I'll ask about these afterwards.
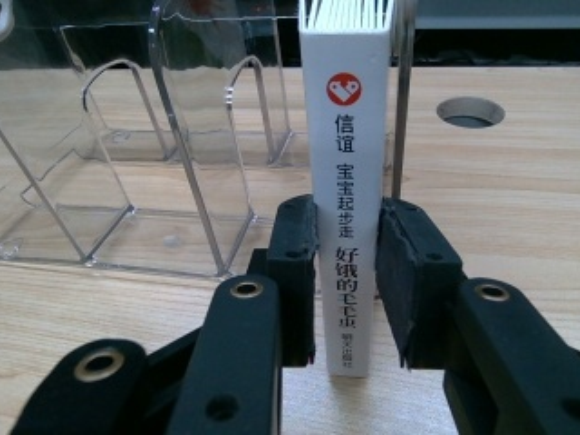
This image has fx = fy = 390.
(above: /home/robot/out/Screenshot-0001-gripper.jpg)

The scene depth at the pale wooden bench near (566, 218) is 0.204 m.
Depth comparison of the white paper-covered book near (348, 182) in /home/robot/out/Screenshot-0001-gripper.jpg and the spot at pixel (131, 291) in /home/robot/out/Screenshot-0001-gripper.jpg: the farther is the spot at pixel (131, 291) in /home/robot/out/Screenshot-0001-gripper.jpg.
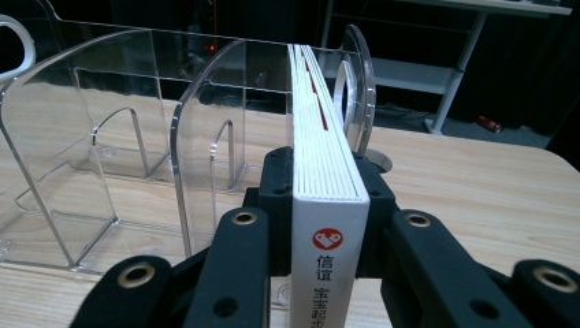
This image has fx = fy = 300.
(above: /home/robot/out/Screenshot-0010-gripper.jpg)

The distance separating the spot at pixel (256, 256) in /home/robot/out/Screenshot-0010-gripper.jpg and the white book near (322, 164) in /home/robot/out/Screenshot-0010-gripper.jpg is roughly 0.033 m.
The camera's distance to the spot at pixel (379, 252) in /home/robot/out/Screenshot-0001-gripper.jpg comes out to 0.100 m.
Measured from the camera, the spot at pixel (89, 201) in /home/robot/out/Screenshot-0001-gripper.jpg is 0.215 m away.
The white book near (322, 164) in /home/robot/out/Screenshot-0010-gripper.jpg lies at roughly 0.083 m from the camera.
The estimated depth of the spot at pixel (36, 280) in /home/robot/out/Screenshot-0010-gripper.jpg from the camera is 0.189 m.
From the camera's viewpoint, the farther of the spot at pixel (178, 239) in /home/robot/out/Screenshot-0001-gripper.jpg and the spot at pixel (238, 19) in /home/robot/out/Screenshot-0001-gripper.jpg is the spot at pixel (178, 239) in /home/robot/out/Screenshot-0001-gripper.jpg.
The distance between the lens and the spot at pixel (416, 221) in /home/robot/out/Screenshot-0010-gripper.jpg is 0.074 m.
